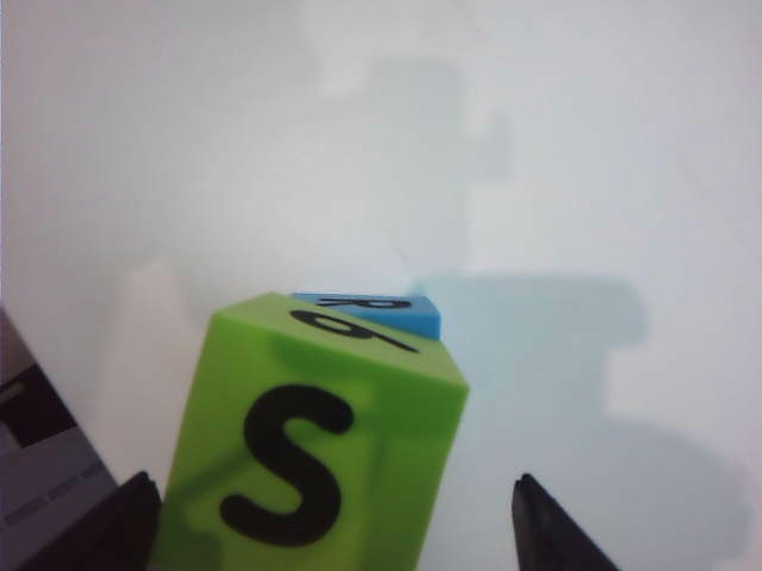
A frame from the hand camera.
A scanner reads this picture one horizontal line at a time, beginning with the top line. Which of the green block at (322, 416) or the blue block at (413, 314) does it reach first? the blue block
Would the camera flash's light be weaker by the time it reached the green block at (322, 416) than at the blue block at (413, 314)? no
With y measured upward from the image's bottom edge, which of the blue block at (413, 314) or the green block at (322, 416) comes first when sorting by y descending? the blue block
